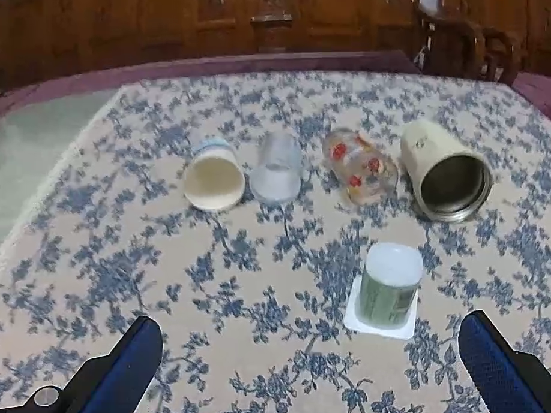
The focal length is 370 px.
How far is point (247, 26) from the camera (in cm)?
131.0
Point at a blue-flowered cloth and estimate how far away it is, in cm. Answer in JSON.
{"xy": [267, 402], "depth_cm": 25.0}
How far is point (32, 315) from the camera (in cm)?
28.6
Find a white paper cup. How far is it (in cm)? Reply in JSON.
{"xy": [213, 183], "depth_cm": 41.1}
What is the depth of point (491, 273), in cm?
35.5
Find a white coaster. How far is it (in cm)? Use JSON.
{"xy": [403, 331], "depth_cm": 30.2}
